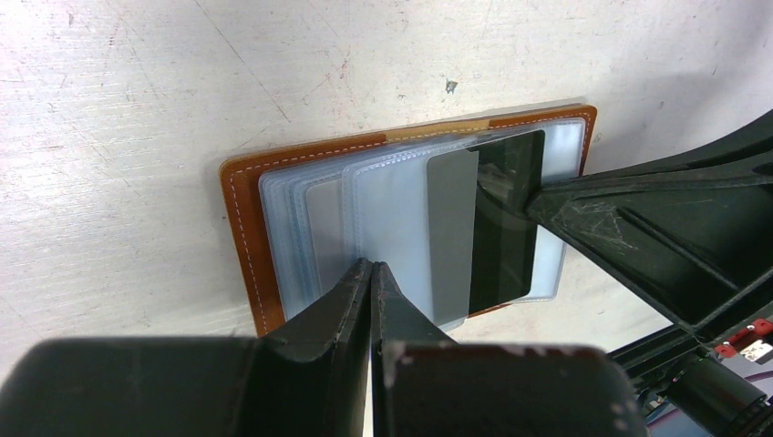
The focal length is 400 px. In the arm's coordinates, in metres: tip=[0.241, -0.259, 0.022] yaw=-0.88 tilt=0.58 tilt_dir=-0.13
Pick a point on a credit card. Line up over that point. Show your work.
Credit card: at (507, 228)
Where the gripper would land: (355, 247)
Offset right in the picture ≈ 0.066 m
Offset up in the picture ≈ 0.000 m
Picture right, in the arm's axes = (cos(yaw), sin(yaw)) = (cos(-0.88), sin(-0.88)) = (0.637, -0.771)
Picture up, in the arm's axes = (-sin(yaw), cos(yaw)) = (0.771, 0.637)
Move = offset right · picture right + offset up · picture up = 0.066 · (0.637, -0.771) + 0.000 · (0.771, 0.637) = (0.042, -0.051) m
New position = tip + move = (0.241, -0.259) + (0.042, -0.051) = (0.283, -0.310) m
Distance to move = √(0.042² + (-0.051)²) = 0.066 m
Lined up already (within 0.02 m)? 0.066 ≥ 0.02, so no
